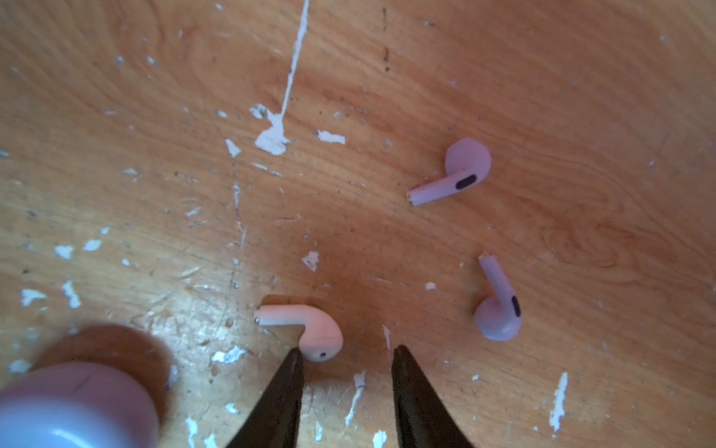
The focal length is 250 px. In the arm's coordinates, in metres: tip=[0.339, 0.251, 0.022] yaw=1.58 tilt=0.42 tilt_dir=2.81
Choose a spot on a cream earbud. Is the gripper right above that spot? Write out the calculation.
Cream earbud: at (321, 333)
Going straight down, the gripper lands at: (344, 349)
Offset right in the picture: about -0.009 m
Offset up in the picture: about 0.009 m
Picture right, in the arm's axes = (cos(yaw), sin(yaw)) = (cos(1.58), sin(1.58)) = (-0.009, 1.000)
Picture up, in the arm's axes = (-sin(yaw), cos(yaw)) = (-1.000, -0.009)
Move = offset right * picture right + offset up * picture up = -0.009 * (-0.009, 1.000) + 0.009 * (-1.000, -0.009) = (-0.009, -0.009) m
Goal = tip + move = (0.339, 0.251) + (-0.009, -0.009) = (0.330, 0.242) m
Length of the move = sqrt((-0.009)^2 + (-0.009)^2) = 0.013 m
Lined up (within 0.02 m)? 0.013 < 0.02, so yes
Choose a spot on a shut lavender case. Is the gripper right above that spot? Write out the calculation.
Shut lavender case: at (74, 404)
Going straight down, the gripper lands at: (344, 349)
Offset right in the picture: about -0.079 m
Offset up in the picture: about 0.003 m
Picture right, in the arm's axes = (cos(yaw), sin(yaw)) = (cos(1.58), sin(1.58)) = (-0.009, 1.000)
Picture up, in the arm's axes = (-sin(yaw), cos(yaw)) = (-1.000, -0.009)
Move = offset right * picture right + offset up * picture up = -0.079 * (-0.009, 1.000) + 0.003 * (-1.000, -0.009) = (-0.002, -0.079) m
Goal = tip + move = (0.339, 0.251) + (-0.002, -0.079) = (0.337, 0.172) m
Length of the move = sqrt((-0.002)^2 + (-0.079)^2) = 0.079 m
Lined up (within 0.02 m)? 0.079 >= 0.02, so no
